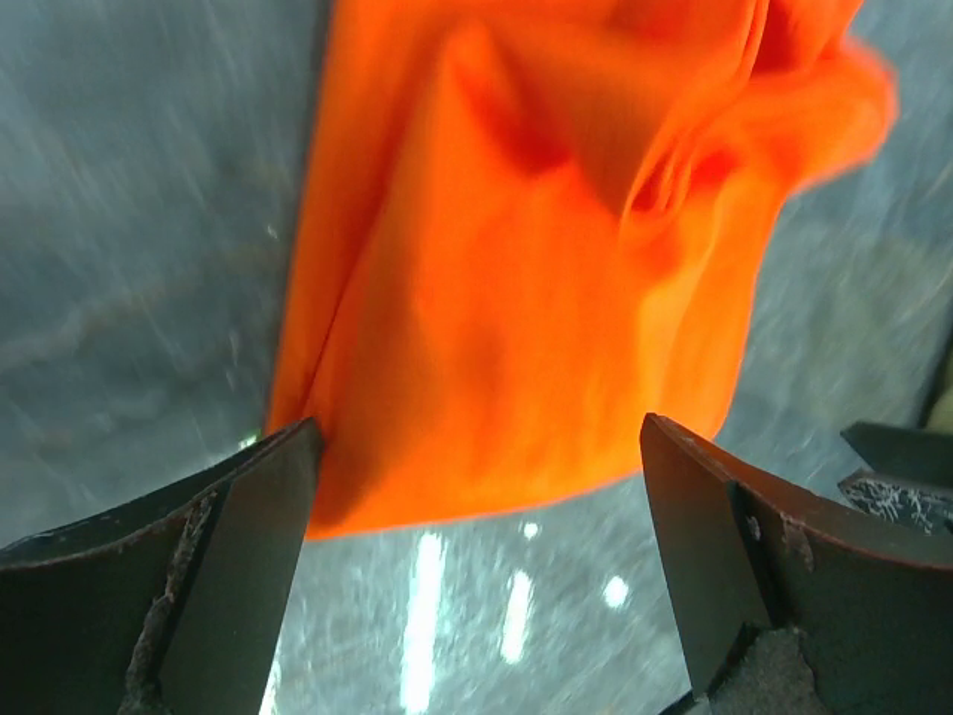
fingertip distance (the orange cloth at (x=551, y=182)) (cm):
7.1
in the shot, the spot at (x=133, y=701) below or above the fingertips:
below
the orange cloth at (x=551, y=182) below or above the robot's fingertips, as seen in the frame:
above
